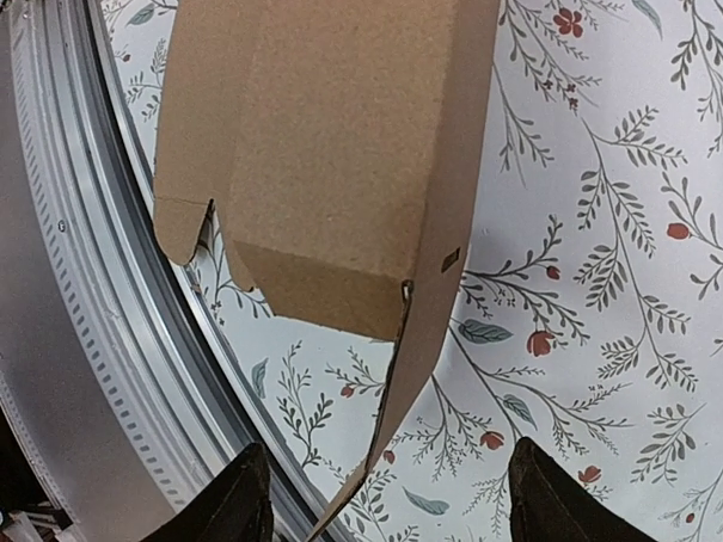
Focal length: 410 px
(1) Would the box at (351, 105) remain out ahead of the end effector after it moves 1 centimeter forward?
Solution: yes
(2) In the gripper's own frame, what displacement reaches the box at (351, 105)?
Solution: 0.8 cm left, 8.1 cm up, 2.8 cm forward
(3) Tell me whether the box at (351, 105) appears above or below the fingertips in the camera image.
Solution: above
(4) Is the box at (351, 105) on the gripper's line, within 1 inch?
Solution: no
